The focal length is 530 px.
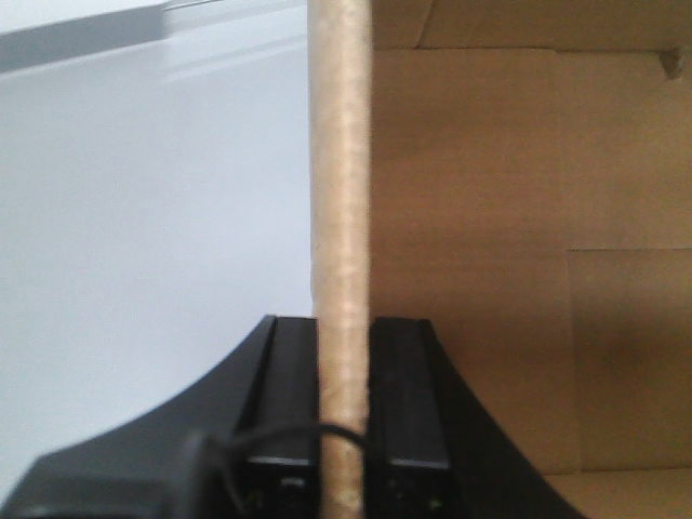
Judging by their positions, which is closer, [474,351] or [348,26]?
[348,26]

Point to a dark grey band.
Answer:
(75, 38)

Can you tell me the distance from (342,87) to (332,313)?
0.136ft

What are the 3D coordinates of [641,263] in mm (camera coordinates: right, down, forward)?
(192, 17, 335)

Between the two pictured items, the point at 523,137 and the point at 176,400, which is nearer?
the point at 176,400

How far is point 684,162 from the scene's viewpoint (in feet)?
1.07

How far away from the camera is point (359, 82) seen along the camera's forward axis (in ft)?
0.32

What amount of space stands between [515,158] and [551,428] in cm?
16.3

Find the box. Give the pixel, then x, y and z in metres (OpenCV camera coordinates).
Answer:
(508, 271), at (0.107, 0.022, 0.326)

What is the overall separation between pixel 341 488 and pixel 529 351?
25.5 centimetres

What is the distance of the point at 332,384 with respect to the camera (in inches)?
3.65

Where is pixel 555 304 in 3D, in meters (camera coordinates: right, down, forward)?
(0.133, 0.041, 0.322)

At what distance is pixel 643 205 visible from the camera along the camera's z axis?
1.117ft

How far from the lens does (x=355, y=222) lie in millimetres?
97

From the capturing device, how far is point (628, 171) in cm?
34.2

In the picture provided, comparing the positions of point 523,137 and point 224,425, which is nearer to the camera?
point 224,425

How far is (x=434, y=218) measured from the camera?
325 mm

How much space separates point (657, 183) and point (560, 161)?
67 millimetres

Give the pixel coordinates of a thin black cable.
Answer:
[270,431]

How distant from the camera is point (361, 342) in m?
0.10
